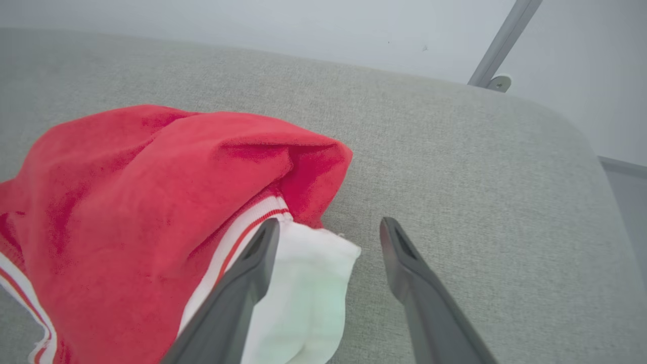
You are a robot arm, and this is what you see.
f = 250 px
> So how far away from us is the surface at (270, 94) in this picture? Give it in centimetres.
28.6
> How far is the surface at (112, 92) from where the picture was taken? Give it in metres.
0.277
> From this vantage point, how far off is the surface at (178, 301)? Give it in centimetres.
15.1
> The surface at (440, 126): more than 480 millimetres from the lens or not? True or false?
False.
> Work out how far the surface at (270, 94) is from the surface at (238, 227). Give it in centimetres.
20.0
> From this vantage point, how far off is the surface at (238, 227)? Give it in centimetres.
12.9
